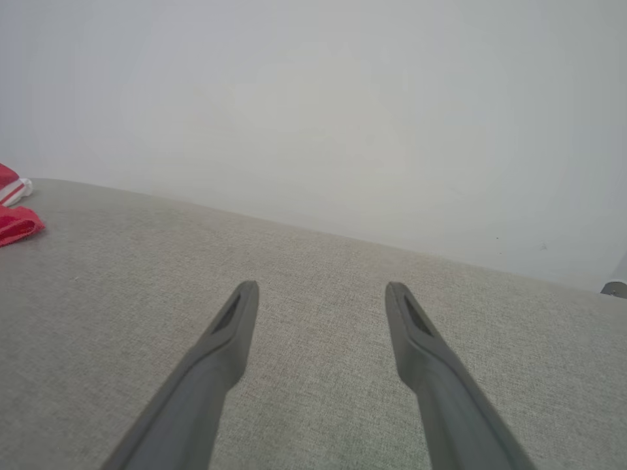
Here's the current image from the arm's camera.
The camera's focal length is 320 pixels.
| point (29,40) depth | 22 in |
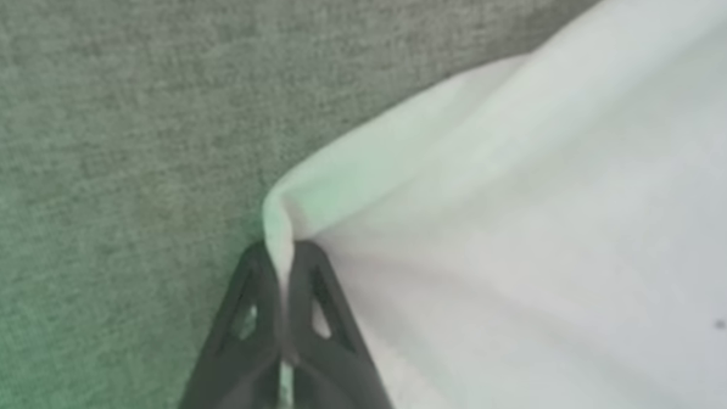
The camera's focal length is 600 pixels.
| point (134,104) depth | 3 in |
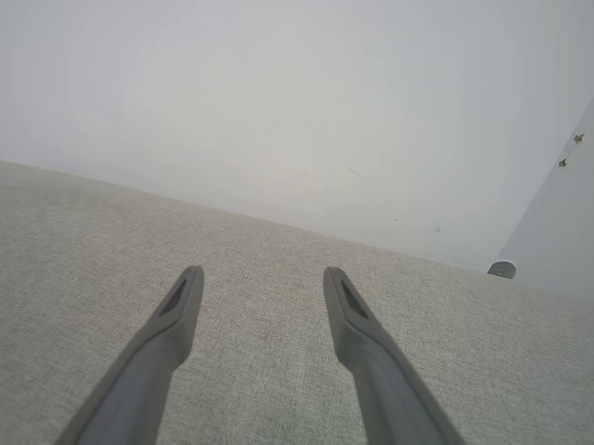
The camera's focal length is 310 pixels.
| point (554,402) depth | 8 in |
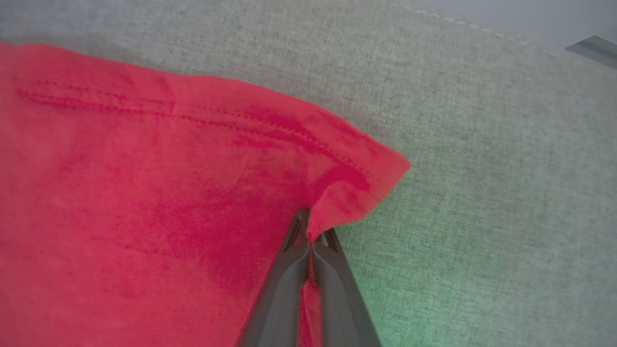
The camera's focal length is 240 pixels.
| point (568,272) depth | 4 in |
